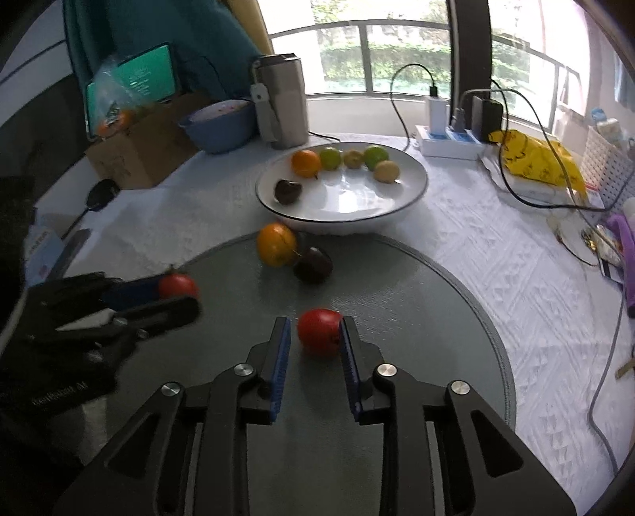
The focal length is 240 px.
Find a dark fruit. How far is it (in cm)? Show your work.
Position in the image: (314, 266)
Edges: (302, 280), (326, 253)
Size in pixels = sqrt((326 - 302)^2 + (280 - 253)^2) = 36 px
Physical size: about 2.6 cm
Distance from the camera = focal length * physical size / size in pixels = 240 * 2.6 / 36 = 17.3 cm
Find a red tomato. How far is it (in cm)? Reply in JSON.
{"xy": [318, 326], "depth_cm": 12.9}
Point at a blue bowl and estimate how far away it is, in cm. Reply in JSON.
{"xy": [223, 126], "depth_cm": 35.3}
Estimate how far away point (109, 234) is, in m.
0.303
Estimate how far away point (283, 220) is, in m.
0.201
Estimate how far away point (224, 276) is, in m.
0.204
